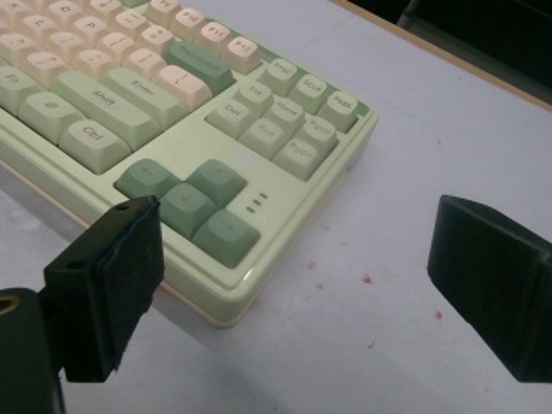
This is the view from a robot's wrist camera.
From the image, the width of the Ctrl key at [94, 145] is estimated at 2.2 centimeters.
